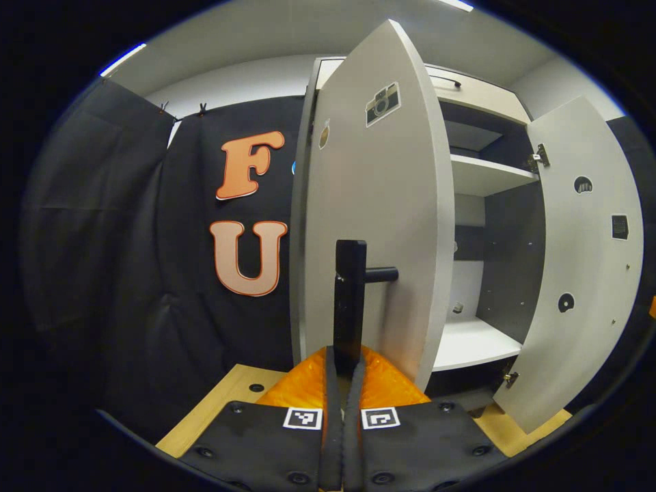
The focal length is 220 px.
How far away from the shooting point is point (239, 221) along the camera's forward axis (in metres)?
0.30

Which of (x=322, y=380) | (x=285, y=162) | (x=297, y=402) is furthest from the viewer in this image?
(x=285, y=162)

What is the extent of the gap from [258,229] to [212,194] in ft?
0.35

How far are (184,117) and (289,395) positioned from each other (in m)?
0.51

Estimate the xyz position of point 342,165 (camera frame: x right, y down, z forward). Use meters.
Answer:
(0.009, -0.064, 0.144)

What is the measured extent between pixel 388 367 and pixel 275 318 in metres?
0.25

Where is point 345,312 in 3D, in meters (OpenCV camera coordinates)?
(0.009, 0.039, 0.107)

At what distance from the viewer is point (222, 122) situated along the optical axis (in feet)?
0.98

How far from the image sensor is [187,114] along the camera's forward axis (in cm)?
29.6

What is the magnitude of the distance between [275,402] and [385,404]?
0.04 meters

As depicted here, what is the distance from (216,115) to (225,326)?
432mm

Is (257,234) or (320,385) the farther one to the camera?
(257,234)

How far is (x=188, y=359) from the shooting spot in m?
0.31

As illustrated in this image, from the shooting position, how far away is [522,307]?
0.627ft

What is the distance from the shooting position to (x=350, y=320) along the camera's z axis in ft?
0.34

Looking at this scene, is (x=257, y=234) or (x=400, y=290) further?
(x=257, y=234)

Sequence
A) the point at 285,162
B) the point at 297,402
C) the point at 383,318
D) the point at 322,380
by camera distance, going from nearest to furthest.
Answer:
the point at 297,402, the point at 322,380, the point at 383,318, the point at 285,162

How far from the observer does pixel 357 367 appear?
0.10 metres

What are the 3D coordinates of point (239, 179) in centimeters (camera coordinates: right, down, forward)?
(-13.6, -11.5, 30.1)

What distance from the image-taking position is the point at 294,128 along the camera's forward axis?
0.976 feet

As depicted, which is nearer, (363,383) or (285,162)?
(363,383)

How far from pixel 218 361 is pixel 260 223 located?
0.32m

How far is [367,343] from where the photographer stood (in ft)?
0.41
